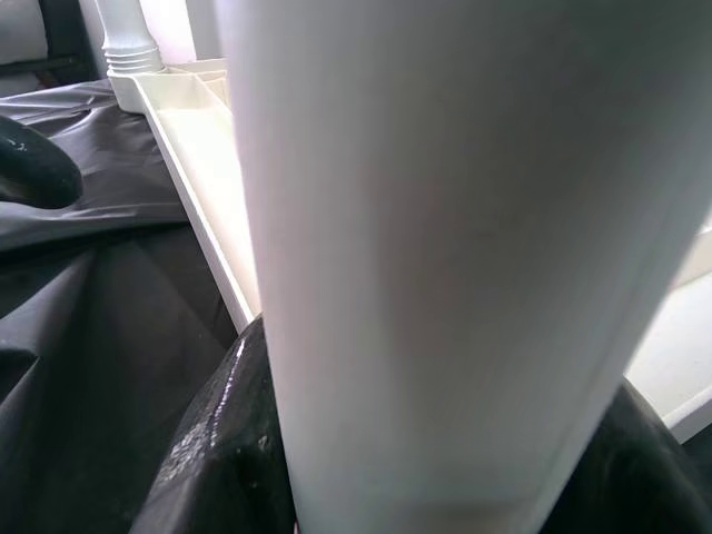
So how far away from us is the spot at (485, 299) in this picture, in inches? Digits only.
2.1
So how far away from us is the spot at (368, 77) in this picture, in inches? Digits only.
1.8
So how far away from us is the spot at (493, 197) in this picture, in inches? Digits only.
1.9
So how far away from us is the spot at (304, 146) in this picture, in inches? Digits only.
2.0
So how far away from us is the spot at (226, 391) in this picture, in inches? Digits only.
2.5
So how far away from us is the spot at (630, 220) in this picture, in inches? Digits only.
1.9
